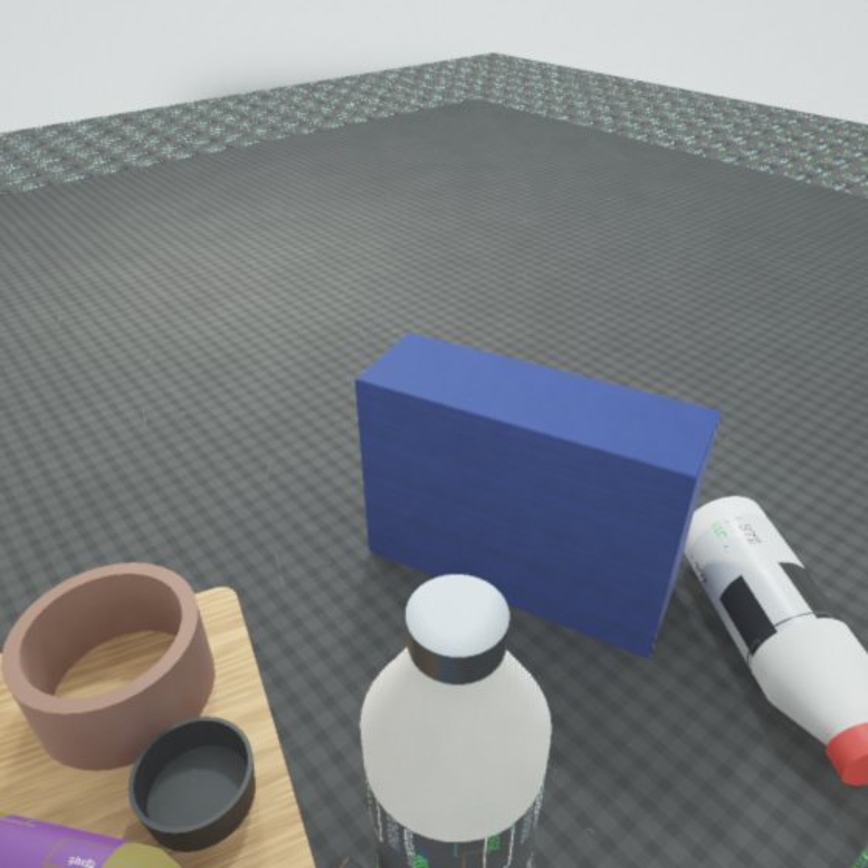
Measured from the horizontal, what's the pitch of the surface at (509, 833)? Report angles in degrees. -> 90
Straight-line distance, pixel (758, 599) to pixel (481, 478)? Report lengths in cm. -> 15.7
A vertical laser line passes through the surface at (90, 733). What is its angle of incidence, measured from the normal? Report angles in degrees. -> 90
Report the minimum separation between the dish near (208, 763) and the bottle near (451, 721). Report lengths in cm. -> 6.4
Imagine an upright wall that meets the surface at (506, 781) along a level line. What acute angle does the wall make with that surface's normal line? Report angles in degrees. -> 62
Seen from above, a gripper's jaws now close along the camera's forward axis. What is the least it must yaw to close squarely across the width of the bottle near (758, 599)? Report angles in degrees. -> 82
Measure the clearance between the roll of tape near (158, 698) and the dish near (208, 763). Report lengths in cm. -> 0.6
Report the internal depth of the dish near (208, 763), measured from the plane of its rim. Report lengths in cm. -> 1.9
